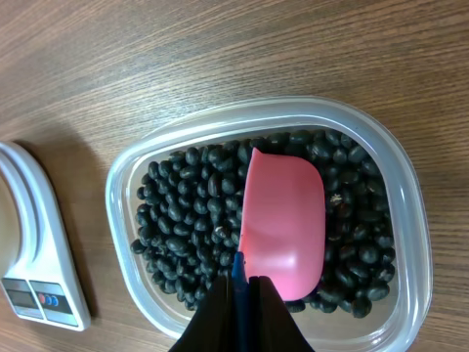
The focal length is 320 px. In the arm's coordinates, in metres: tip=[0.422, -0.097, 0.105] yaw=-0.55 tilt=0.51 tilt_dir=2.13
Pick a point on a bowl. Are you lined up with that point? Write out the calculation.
Bowl: at (254, 117)
Where the gripper would land: (292, 236)
Offset right in the picture ≈ -0.018 m
Offset up in the picture ≈ 0.050 m
Picture right, in the arm's axes = (cos(yaw), sin(yaw)) = (cos(-0.55), sin(-0.55)) = (0.853, -0.523)
Picture up, in the arm's axes = (-sin(yaw), cos(yaw)) = (0.523, 0.853)
Move = offset right · picture right + offset up · picture up = -0.018 · (0.853, -0.523) + 0.050 · (0.523, 0.853) = (0.011, 0.052) m
Goal = tip + move = (0.422, -0.097) + (0.011, 0.052) = (0.433, -0.045) m
Length of the move = √(0.011² + 0.052²) = 0.053 m
Lined up (within 0.02 m)? 0.053 ≥ 0.02, so no
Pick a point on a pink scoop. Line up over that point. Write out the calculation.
Pink scoop: at (282, 226)
Where the gripper would land: (292, 236)
Offset right in the picture ≈ -0.005 m
Offset up in the picture ≈ 0.004 m
Picture right, in the arm's axes = (cos(yaw), sin(yaw)) = (cos(-0.55), sin(-0.55)) = (0.853, -0.523)
Picture up, in the arm's axes = (-sin(yaw), cos(yaw)) = (0.523, 0.853)
Move = offset right · picture right + offset up · picture up = -0.005 · (0.853, -0.523) + 0.004 · (0.523, 0.853) = (-0.002, 0.006) m
Goal = tip + move = (0.422, -0.097) + (-0.002, 0.006) = (0.420, -0.091) m
Length of the move = √((-0.002)² + 0.006²) = 0.006 m
Lined up before the move (within 0.02 m)? 0.006 < 0.02, so yes
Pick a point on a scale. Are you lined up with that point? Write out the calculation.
Scale: at (39, 284)
Where the gripper would land: (292, 236)
Offset right in the picture ≈ -0.309 m
Offset up in the picture ≈ -0.140 m
Picture right, in the arm's axes = (cos(yaw), sin(yaw)) = (cos(-0.55), sin(-0.55)) = (0.853, -0.523)
Picture up, in the arm's axes = (-sin(yaw), cos(yaw)) = (0.523, 0.853)
Move = offset right · picture right + offset up · picture up = -0.309 · (0.853, -0.523) + (-0.140) · (0.523, 0.853) = (-0.337, 0.042) m
Goal = tip + move = (0.422, -0.097) + (-0.337, 0.042) = (0.085, -0.055) m
Length of the move = √((-0.337)² + 0.042²) = 0.340 m
Lined up (within 0.02 m)? 0.340 ≥ 0.02, so no
